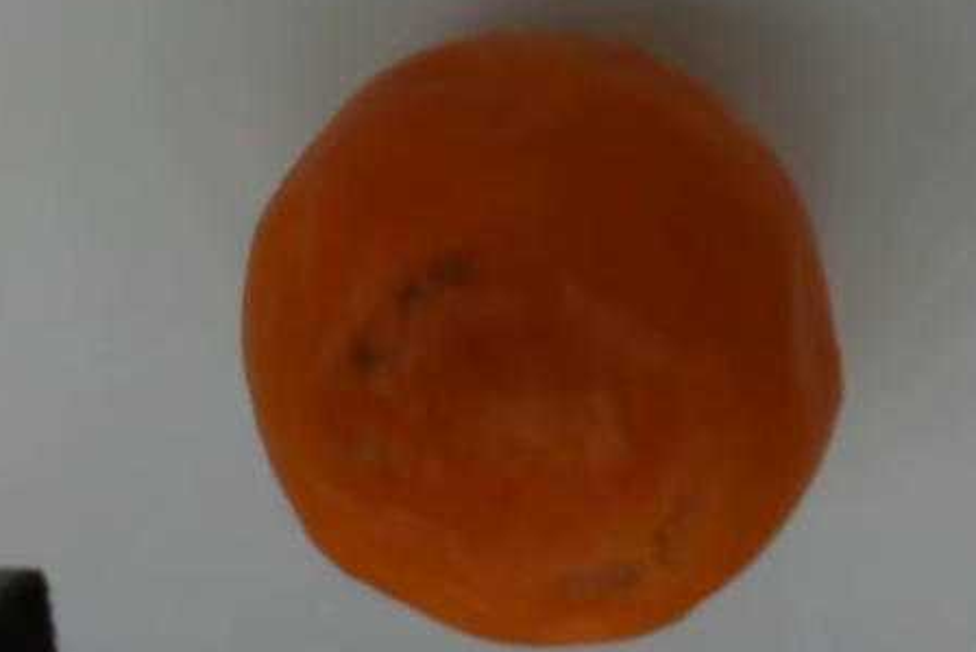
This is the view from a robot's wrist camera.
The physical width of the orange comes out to 71 mm.
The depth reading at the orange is 136 mm.
